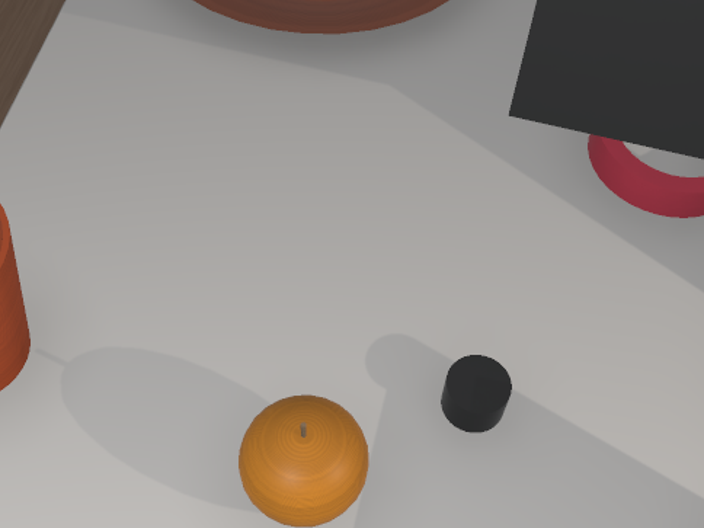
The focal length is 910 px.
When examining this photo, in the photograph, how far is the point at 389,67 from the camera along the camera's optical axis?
2.031 feet

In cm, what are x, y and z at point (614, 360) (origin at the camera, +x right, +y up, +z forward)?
(14.4, -5.3, 49.3)

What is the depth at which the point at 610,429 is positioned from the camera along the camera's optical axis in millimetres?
468

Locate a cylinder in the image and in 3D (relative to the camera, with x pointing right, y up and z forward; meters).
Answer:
(476, 393), at (0.062, -0.065, 0.453)

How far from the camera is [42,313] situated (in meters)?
0.50

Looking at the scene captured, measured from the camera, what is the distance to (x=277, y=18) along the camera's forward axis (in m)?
0.62

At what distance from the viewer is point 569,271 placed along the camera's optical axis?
0.53 m

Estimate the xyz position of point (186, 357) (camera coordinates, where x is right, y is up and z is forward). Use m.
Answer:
(-0.088, -0.050, 0.485)

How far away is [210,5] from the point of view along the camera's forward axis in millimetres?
617

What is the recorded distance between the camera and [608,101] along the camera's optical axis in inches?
15.56

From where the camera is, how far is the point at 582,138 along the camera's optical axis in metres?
0.59
